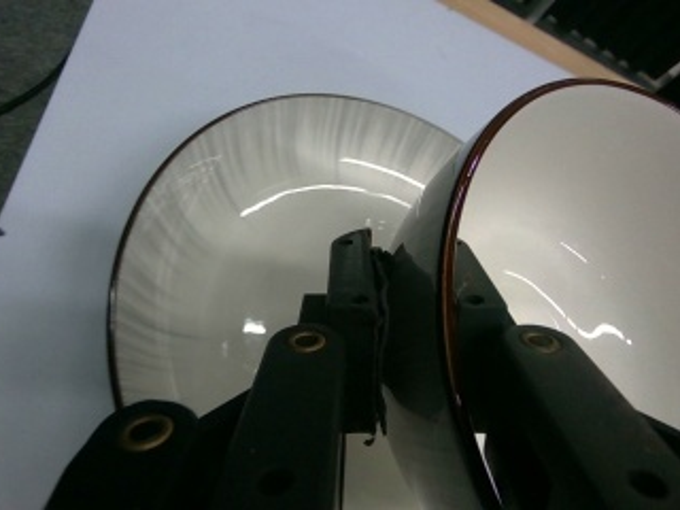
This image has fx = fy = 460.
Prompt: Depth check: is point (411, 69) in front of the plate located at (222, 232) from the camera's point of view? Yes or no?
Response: no

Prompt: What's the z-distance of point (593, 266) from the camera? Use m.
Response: 0.170 m

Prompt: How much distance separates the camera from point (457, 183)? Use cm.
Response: 9.2 cm

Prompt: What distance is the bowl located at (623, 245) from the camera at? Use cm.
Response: 16.6 cm

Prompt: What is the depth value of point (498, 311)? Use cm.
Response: 7.8 cm

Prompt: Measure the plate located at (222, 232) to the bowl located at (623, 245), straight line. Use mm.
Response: 144 mm

